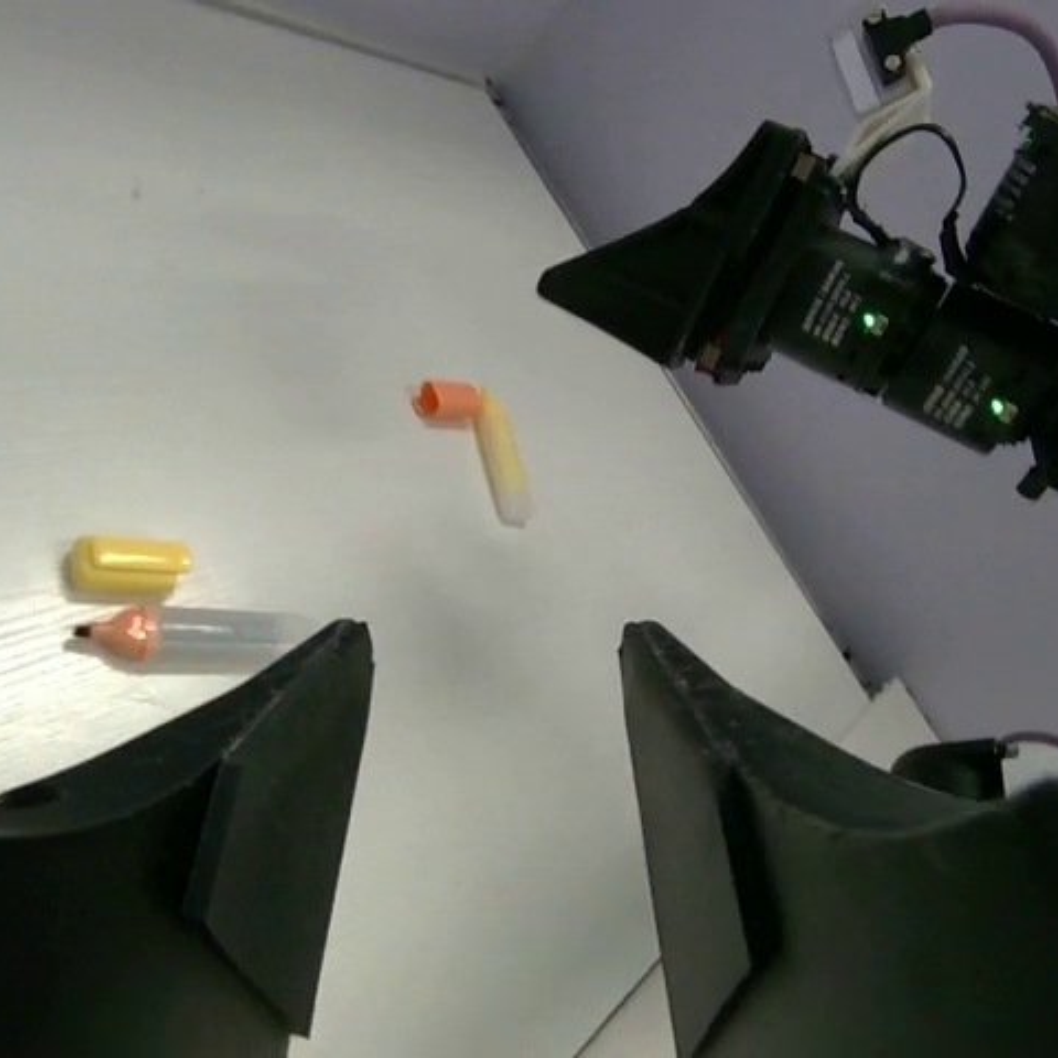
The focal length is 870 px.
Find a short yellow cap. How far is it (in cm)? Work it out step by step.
Position in the image: (109, 563)
Edges: (128, 594), (131, 539)
Size in pixels = sqrt((131 - 128)**2 + (594 - 539)**2) = 55 px
Real size ~ 2.3 cm
Distance = focal length * real size / size in pixels = 870 * 2.3 / 55 = 36.4 cm
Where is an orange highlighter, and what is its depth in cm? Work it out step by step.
Position in the image: (441, 402)
Edges: (438, 382), (533, 504)
Size in pixels = sqrt((533 - 438)**2 + (504 - 382)**2) = 155 px
Real size ~ 9.8 cm
Distance = focal length * real size / size in pixels = 870 * 9.8 / 155 = 55.0 cm
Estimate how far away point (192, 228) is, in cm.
49.0
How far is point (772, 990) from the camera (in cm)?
6.9
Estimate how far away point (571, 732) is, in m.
0.489
